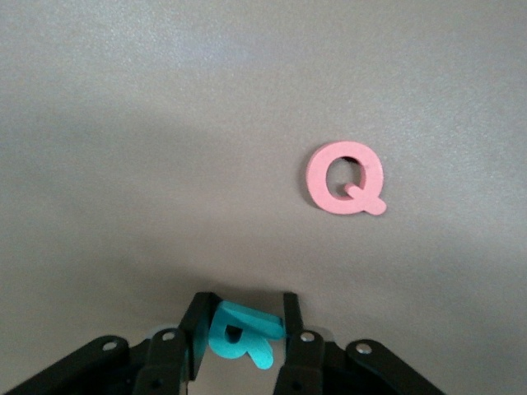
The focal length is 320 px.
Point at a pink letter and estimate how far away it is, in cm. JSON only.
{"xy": [363, 199], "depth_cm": 13.9}
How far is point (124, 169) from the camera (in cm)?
14.5
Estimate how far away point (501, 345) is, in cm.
15.7
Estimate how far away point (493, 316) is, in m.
0.154
